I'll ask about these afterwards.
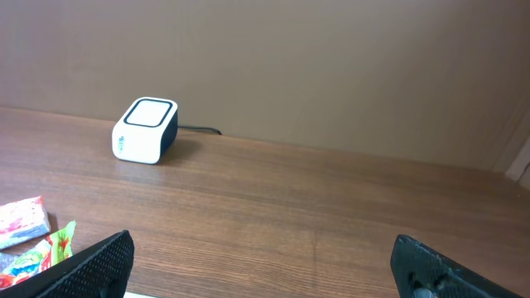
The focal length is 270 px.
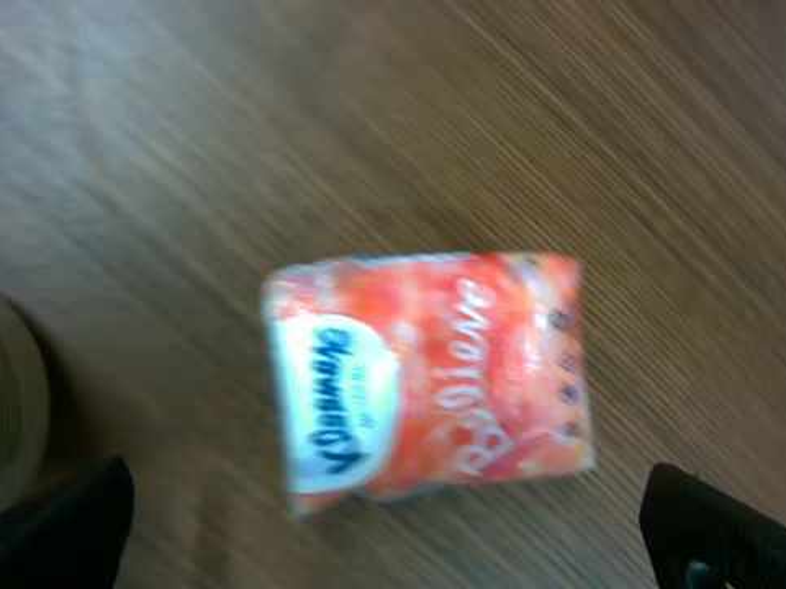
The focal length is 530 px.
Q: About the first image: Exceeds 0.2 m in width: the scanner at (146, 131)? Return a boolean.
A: False
